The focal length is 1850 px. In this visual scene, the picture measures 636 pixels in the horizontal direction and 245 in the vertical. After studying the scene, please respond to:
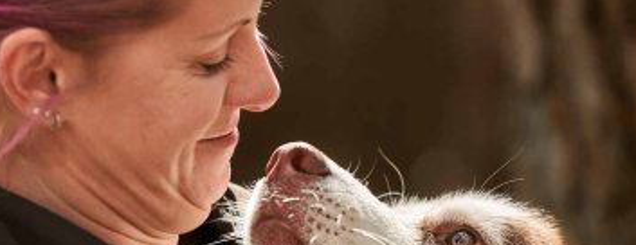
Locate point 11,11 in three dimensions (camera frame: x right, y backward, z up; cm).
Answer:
(-40, -244, 14)

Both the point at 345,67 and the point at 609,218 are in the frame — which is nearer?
the point at 609,218

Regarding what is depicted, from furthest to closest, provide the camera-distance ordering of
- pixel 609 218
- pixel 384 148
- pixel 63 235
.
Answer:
pixel 384 148
pixel 609 218
pixel 63 235

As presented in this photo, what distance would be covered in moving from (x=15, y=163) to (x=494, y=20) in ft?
25.5

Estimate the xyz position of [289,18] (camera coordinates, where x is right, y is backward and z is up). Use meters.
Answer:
(-0.17, -11.11, 0.62)

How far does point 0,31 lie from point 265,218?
73 cm

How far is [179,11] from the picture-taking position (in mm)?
2501

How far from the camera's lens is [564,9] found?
537 cm

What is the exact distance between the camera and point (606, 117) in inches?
207

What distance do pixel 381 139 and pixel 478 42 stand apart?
0.85 meters

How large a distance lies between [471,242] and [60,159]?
3.51 ft

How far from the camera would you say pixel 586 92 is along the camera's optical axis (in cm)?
530

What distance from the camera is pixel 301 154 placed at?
314cm

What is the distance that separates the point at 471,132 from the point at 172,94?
26.8ft

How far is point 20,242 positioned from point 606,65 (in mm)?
3103

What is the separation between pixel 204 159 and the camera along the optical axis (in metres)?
2.69

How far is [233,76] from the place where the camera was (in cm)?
262

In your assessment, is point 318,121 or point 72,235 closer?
point 72,235

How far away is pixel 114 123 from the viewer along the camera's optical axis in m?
2.53

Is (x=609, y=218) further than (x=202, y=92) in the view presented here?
Yes

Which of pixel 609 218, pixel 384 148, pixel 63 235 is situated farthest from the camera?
pixel 384 148

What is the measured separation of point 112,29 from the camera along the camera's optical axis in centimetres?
246

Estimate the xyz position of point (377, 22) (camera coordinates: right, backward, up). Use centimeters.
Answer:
(36, -1128, 61)
